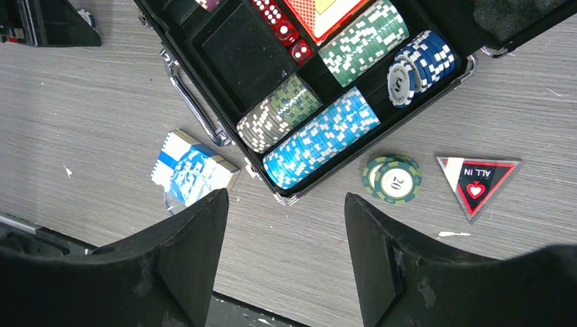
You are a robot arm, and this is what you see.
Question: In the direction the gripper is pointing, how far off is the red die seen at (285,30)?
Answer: Approx. 0.185 m.

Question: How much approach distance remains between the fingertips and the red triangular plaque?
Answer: That'd be 0.077 m.

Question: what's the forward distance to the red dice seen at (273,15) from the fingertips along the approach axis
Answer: Something like 0.198 m.

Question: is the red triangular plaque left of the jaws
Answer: no

